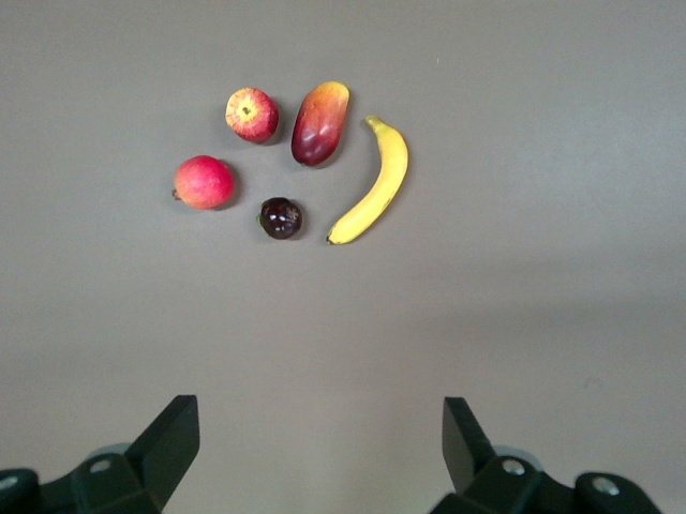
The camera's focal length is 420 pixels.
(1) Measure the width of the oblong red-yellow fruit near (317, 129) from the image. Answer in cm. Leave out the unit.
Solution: 6.4
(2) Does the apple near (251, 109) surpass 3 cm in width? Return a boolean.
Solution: true
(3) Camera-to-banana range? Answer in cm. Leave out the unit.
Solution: 58.6
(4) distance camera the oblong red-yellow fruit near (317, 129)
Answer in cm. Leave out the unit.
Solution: 55.8
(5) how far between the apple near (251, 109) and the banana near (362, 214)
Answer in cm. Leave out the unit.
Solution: 20.6
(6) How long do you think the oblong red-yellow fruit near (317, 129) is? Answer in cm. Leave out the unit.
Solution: 11.5
